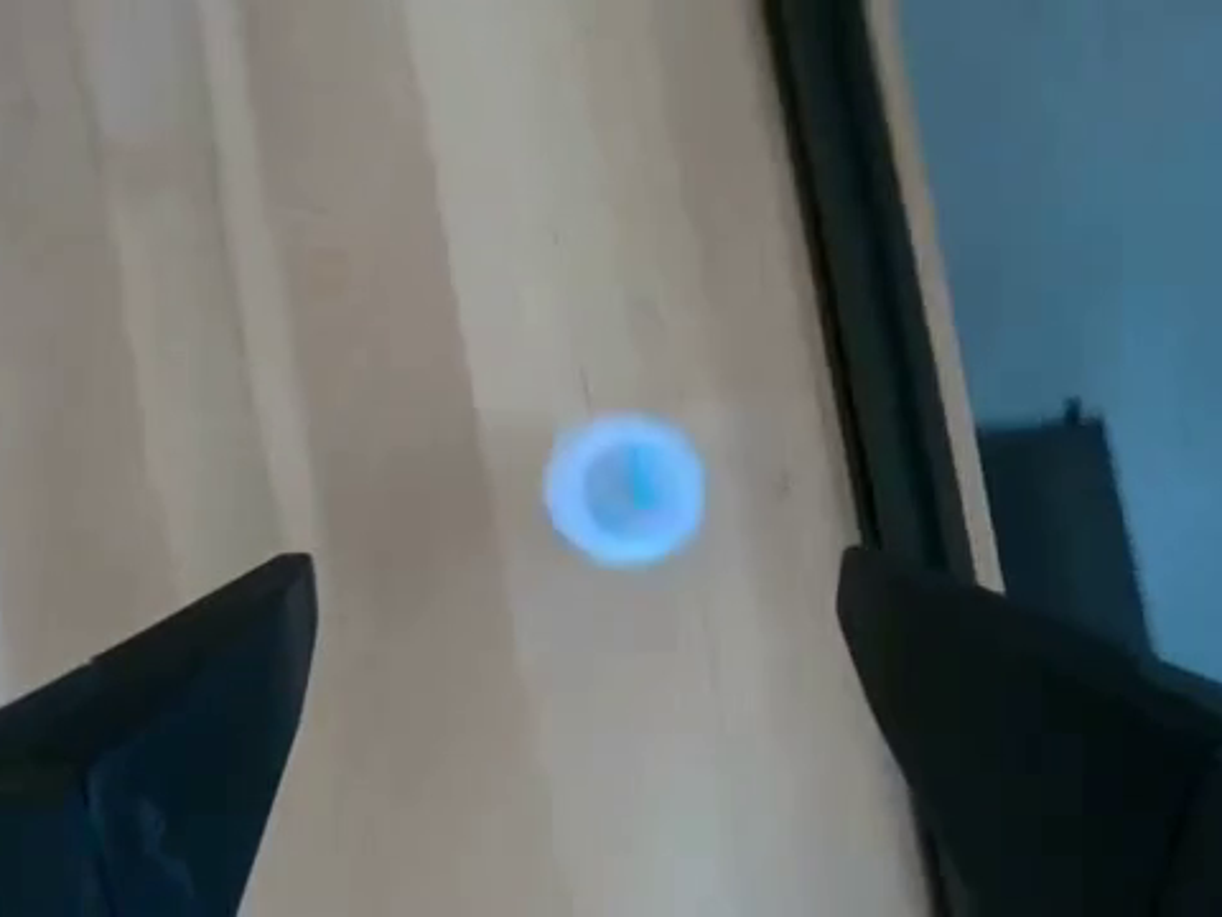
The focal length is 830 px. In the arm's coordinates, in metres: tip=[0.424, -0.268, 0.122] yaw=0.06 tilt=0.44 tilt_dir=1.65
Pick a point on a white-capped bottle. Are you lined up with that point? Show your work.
White-capped bottle: pixel (627, 492)
Spot straight below the gripper: (551, 557)
Error right in the picture ≈ 0.013 m
Error up in the picture ≈ 0.015 m
Picture right, in the arm's axes = (cos(yaw), sin(yaw)) = (cos(0.06), sin(0.06)) = (0.998, 0.060)
Picture up, in the arm's axes = (-sin(yaw), cos(yaw)) = (-0.060, 0.998)
Move = error right * picture right + error up * picture up = 0.013 * (0.998, 0.060) + 0.015 * (-0.060, 0.998) = (0.012, 0.016) m
New position = tip + move = (0.424, -0.268) + (0.012, 0.016) = (0.436, -0.252) m
Length of the move = sqrt(0.012^2 + 0.016^2) = 0.02000 m
Lined up (within 0.02 m)? 0.02000 >= 0.02, so no
